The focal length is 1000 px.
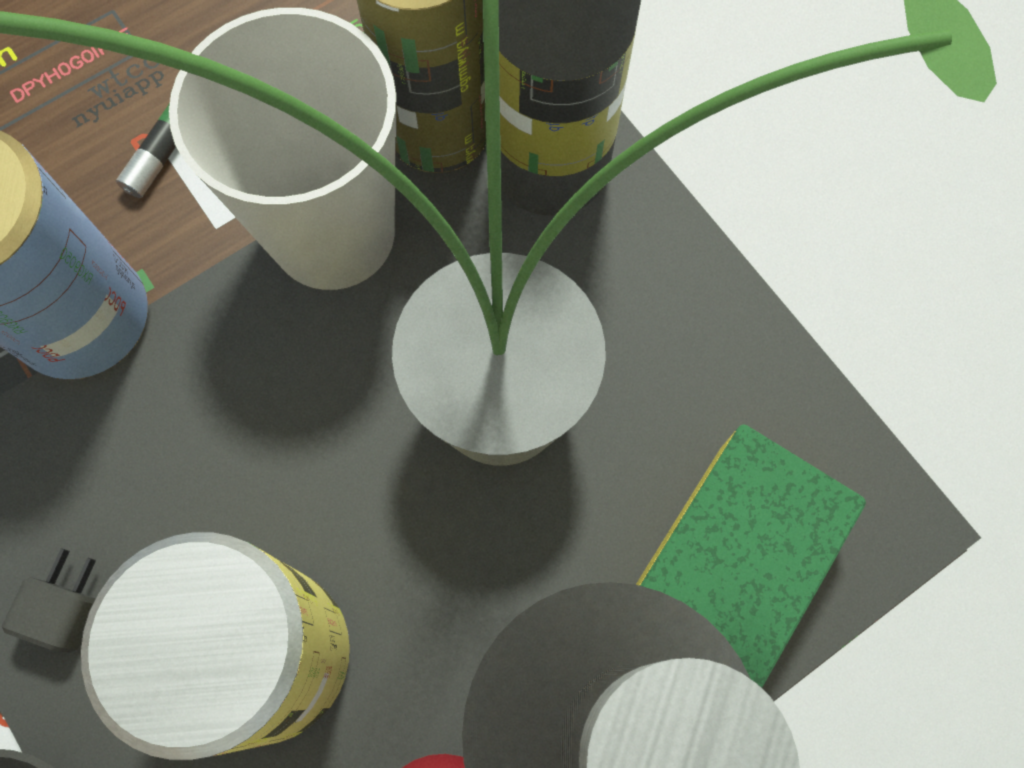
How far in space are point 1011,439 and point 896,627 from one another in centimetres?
27.0

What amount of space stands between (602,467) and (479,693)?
0.731 ft

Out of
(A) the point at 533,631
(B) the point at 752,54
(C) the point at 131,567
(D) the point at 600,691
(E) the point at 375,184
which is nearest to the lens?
(D) the point at 600,691

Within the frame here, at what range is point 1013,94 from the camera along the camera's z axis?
1.32 meters

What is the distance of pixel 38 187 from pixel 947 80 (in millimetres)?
310

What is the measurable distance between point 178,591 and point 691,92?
1143 millimetres

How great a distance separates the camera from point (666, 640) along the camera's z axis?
0.22m

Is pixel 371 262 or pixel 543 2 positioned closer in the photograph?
pixel 543 2

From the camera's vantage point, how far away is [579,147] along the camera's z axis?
43.9cm

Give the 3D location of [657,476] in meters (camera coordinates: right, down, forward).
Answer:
(0.067, 0.043, 0.459)

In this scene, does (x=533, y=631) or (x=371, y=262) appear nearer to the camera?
(x=533, y=631)

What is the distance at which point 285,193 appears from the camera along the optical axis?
0.49m

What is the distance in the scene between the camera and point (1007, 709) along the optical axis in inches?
42.99

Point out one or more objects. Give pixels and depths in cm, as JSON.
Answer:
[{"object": "plug", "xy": [51, 609], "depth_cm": 41.8}, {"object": "can", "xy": [211, 649], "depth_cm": 33.0}]

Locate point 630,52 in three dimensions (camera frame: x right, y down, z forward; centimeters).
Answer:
(4.8, -13.4, 40.1)

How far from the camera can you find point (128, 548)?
449 mm

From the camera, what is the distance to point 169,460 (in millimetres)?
461

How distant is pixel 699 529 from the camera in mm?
411
